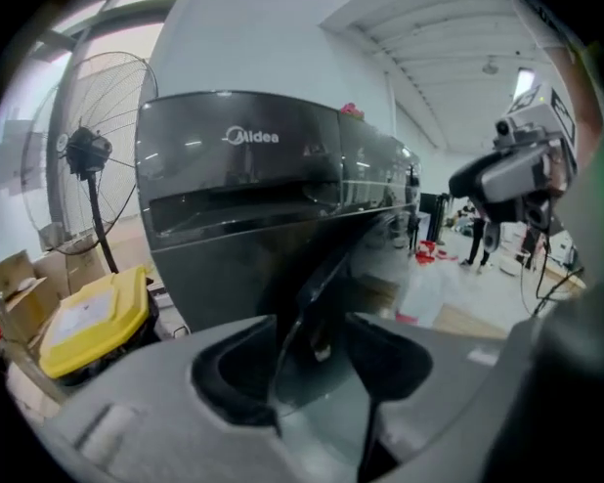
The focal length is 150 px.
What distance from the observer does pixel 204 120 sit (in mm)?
90

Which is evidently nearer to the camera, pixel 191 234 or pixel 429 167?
pixel 191 234

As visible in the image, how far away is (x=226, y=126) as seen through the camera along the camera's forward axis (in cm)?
9.9

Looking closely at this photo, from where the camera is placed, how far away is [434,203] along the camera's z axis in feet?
5.809

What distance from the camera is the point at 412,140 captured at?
2.074 meters

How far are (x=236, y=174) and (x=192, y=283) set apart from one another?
10.8 cm

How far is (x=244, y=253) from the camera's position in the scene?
13.8cm

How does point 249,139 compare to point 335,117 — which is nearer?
point 249,139

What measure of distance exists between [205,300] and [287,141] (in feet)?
0.586

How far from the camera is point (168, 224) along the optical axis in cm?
9.9

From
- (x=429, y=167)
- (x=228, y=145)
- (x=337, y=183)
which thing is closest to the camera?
(x=228, y=145)

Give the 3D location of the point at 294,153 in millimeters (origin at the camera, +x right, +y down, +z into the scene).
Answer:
(-8, -88, 133)

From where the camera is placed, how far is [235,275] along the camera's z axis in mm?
138

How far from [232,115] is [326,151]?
4.02 inches

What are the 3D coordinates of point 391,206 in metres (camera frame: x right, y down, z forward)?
(0.168, -0.066, 0.248)

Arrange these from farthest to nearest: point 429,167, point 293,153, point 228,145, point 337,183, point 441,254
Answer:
1. point 429,167
2. point 441,254
3. point 337,183
4. point 293,153
5. point 228,145

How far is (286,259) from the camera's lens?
0.534ft

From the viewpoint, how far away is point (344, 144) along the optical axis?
0.158 meters

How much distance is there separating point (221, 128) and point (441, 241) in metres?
4.109

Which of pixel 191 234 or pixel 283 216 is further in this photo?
pixel 283 216

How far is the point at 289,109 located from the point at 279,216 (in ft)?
0.359

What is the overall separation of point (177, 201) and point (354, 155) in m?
0.199

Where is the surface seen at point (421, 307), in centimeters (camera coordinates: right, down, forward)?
(49.5, 27.4, 47.5)
